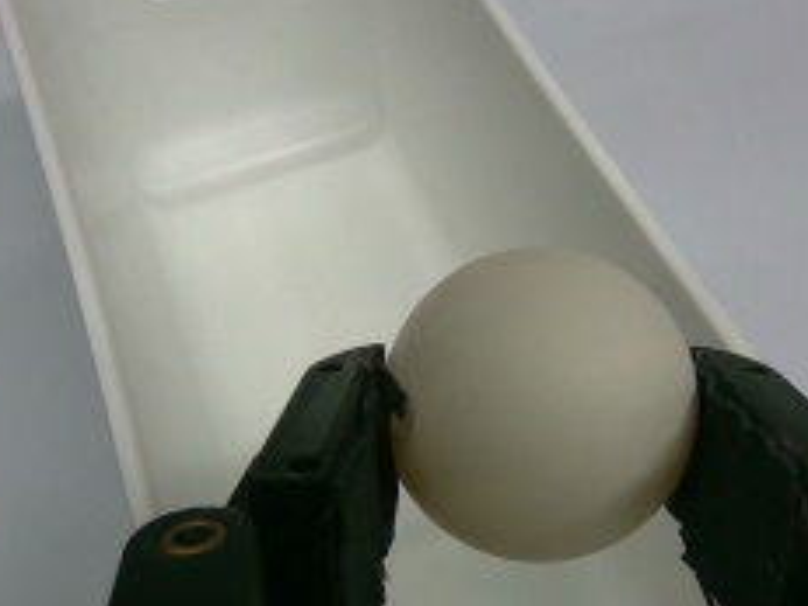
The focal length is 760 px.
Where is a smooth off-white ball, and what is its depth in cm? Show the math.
Position in the image: (540, 359)
Endpoints: (407, 404), (694, 404)
Apparent span = 694 - 407 = 287 px
Actual span ≈ 3.5 cm
Depth = focal length · actual span / apparent span = 760 · 3.5 / 287 = 9.3 cm
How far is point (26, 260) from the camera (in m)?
0.241
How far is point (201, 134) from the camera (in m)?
0.256
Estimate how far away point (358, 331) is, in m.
0.230
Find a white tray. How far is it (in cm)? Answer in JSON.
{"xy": [309, 131], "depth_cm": 26.4}
